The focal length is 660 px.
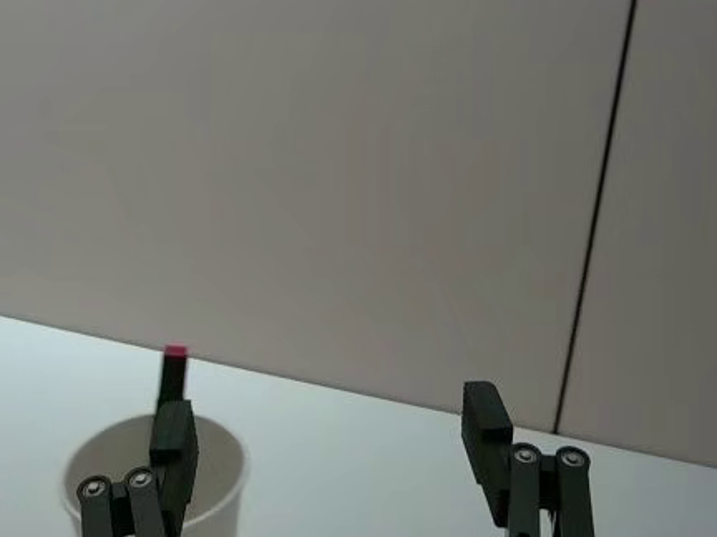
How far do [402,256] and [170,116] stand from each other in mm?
230

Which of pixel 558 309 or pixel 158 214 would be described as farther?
pixel 158 214

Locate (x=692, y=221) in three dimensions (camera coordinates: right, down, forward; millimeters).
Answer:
(234, -34, 472)

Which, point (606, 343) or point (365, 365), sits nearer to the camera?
point (606, 343)

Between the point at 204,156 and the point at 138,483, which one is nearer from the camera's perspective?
the point at 138,483

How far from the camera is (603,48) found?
0.442 metres

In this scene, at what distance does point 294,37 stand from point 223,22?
61 mm

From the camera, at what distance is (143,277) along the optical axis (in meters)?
0.617

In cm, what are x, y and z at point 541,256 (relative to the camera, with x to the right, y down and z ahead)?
(13.9, -1.0, 51.0)

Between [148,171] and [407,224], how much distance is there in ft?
0.776

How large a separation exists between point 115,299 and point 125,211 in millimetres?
97

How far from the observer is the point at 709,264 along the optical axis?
0.481m

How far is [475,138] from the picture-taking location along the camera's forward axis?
1.600 feet

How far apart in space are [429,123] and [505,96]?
5.8 centimetres

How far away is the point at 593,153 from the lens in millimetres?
471

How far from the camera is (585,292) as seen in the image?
1.684 ft

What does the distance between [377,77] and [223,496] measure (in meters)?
0.312

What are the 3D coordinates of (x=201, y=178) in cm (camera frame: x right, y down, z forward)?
(-13.7, -7.9, 56.0)

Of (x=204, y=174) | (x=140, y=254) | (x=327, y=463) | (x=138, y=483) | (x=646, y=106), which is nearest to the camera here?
(x=138, y=483)

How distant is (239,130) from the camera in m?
0.533

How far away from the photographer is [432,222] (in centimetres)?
52.2

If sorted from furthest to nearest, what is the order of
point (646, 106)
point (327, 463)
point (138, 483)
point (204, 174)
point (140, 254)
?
point (140, 254)
point (204, 174)
point (327, 463)
point (646, 106)
point (138, 483)

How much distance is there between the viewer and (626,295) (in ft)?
1.659
